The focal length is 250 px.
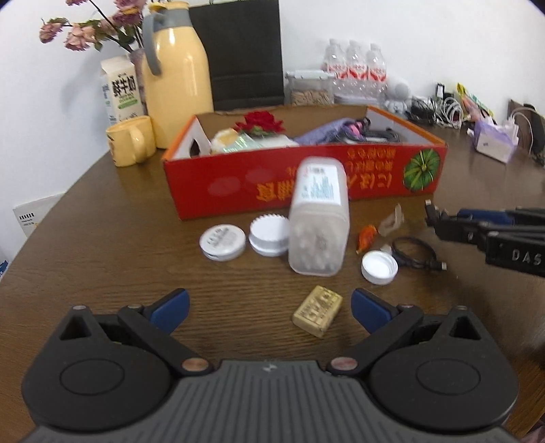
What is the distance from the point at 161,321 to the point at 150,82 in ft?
1.542

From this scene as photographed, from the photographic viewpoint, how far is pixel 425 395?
0.135ft

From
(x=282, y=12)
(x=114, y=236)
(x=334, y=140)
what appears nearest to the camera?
(x=114, y=236)

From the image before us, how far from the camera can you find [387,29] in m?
0.543

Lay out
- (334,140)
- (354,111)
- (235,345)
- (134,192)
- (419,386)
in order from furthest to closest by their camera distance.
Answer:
1. (354,111)
2. (134,192)
3. (334,140)
4. (235,345)
5. (419,386)

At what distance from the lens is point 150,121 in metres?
0.439

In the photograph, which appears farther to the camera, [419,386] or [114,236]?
[114,236]

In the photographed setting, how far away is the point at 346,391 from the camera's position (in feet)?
0.158

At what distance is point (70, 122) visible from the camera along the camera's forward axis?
1.985ft

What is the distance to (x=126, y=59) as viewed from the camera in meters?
0.439

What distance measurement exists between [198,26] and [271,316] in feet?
2.085

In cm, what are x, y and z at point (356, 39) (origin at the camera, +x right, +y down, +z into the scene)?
(25.2, -55.8, 57.1)

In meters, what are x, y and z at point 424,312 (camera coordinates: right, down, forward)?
(0.117, 0.064, 0.160)

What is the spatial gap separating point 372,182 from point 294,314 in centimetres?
18.4

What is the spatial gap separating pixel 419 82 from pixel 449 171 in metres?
0.529

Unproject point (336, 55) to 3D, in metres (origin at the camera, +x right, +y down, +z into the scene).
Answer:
(0.184, -0.486, 0.580)

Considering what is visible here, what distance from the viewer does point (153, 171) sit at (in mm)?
393

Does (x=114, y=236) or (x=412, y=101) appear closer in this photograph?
(x=114, y=236)

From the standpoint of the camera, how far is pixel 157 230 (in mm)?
260

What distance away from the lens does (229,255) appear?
21.6 cm

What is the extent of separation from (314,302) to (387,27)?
0.834 meters

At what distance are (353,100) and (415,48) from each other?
0.373 meters
